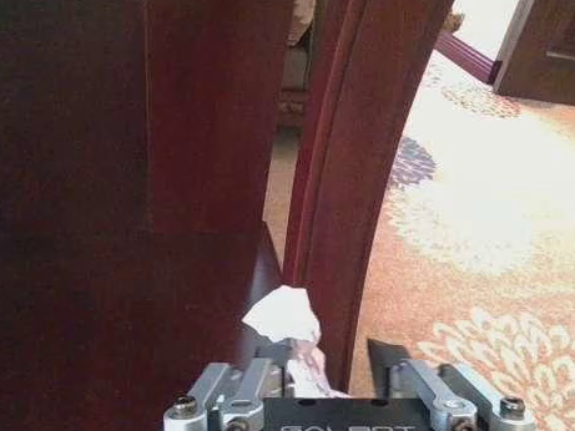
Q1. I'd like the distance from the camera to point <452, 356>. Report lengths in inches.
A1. Maybe 29.5 inches.

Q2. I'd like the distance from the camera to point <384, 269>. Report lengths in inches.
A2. Maybe 35.5 inches.

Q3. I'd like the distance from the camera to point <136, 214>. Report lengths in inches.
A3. Maybe 29.9 inches.

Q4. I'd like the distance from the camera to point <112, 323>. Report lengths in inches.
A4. Maybe 25.0 inches.

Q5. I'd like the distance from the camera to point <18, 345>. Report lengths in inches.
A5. Maybe 23.2 inches.

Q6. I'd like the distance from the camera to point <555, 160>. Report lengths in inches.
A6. Maybe 56.4 inches.

